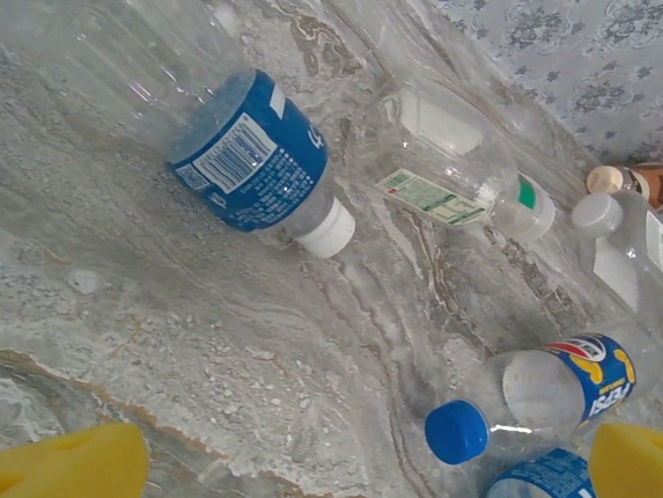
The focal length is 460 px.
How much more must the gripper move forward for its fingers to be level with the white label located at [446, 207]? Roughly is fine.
Still 21 centimetres.
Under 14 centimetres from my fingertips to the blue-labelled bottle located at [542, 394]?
No
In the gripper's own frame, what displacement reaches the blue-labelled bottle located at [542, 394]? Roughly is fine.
The gripper should go 10 centimetres to the right, 10 centimetres down and 14 centimetres forward.
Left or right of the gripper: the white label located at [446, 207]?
Right, judging by the image.
